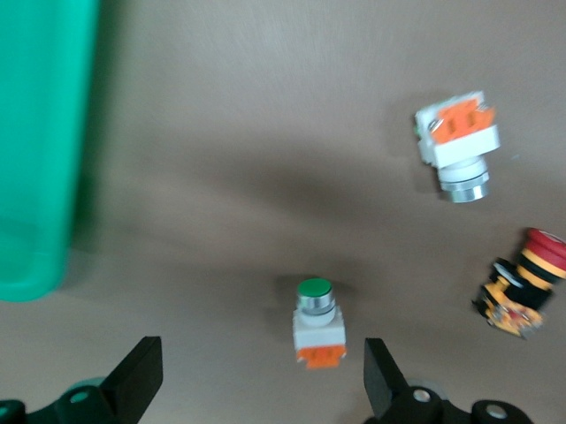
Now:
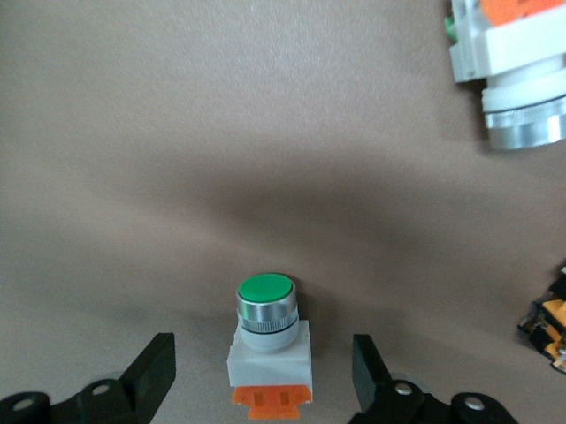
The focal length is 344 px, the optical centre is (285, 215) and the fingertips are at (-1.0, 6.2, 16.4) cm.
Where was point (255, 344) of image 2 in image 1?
[310, 321]
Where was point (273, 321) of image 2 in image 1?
[321, 307]
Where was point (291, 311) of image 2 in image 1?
[331, 301]
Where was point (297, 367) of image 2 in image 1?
[336, 334]
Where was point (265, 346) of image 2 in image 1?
[316, 323]
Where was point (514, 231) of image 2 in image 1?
[464, 243]
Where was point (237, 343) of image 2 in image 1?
[298, 320]
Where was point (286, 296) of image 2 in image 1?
[328, 292]
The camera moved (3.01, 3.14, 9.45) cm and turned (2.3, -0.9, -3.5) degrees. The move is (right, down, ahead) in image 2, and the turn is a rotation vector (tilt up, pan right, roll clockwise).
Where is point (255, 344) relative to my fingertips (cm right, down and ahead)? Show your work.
In image 1: (310, 321)
Lens distortion: small
With the camera's turn undone = (310, 321) rotated by (-2.3, 0.9, 3.5) degrees = (309, 338)
Parallax in x = 309 − 255 = 54 px
Pixels from centre = 309 − 285 = 24 px
Depth = (focal length × move right − pixels from centre × move ahead) / parallax = (344 × 3.01 − 24 × 9.45) / 54 = (1035.44 − 226.8) / 54 = 808.64 / 54 = 15.0 cm
Right of the camera = (x − centre x) × depth / focal length = (255 − 285) × 15.0 / 344 = -1.3 cm
Down from the camera = (y − centre y) × depth / focal length = (344 − 215) × 15.0 / 344 = 5.6 cm
From the fingertips = (right, down, depth) − fingertips = (-1.3, 5.6, 15.0) − (-1.0, 6.2, 16.4) = (-0.3, -0.6, -1.4) cm
Is that point where the fingertips would close? yes
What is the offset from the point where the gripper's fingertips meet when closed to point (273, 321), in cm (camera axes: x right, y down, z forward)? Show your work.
In image 1: (321, 307)
Lens distortion: small
With the camera's turn undone = (321, 307) rotated by (-2.3, 0.9, 3.5) degrees = (321, 324)
Parallax in x = 321 − 273 = 48 px
Pixels from centre = 321 − 285 = 36 px
Depth = (focal length × move right − pixels from centre × move ahead) / parallax = (344 × 3.01 − 36 × 9.45) / 48 = (1035.44 − 340.2) / 48 = 695.24 / 48 = 14.5 cm
Right of the camera = (x − centre x) × depth / focal length = (273 − 285) × 14.5 / 344 = -0.5 cm
Down from the camera = (y − centre y) × depth / focal length = (321 − 215) × 14.5 / 344 = 4.5 cm
From the fingertips = (right, down, depth) − fingertips = (-0.5, 4.5, 14.5) − (-1.0, 6.2, 16.4) = (0.5, -1.7, -1.9) cm
Is that point where the fingertips would close? no
